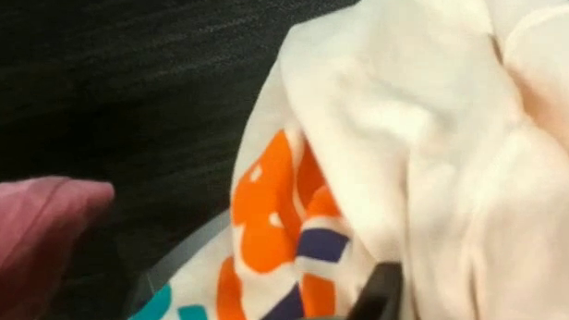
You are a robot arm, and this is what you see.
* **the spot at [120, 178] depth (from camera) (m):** 1.32
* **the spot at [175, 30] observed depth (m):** 1.25
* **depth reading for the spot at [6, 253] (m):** 0.24
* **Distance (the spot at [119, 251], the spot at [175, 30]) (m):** 0.44
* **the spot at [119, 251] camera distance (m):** 1.36
